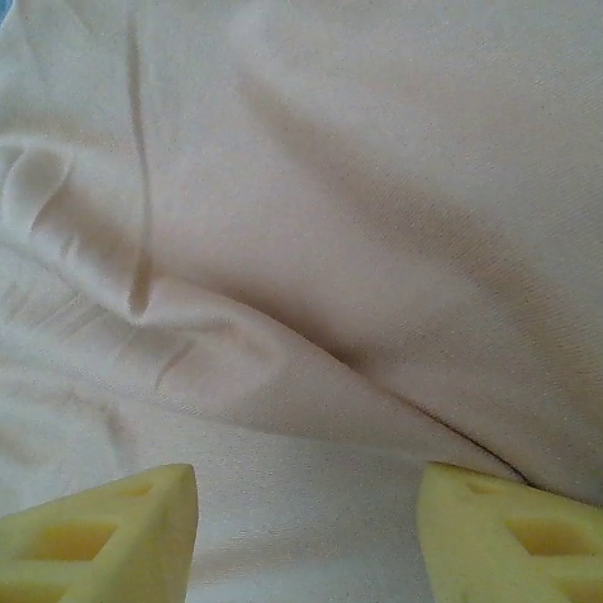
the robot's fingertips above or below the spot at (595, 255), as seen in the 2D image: below
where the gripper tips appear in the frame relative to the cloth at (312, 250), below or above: below
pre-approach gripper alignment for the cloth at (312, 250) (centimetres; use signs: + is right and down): (0, -4)
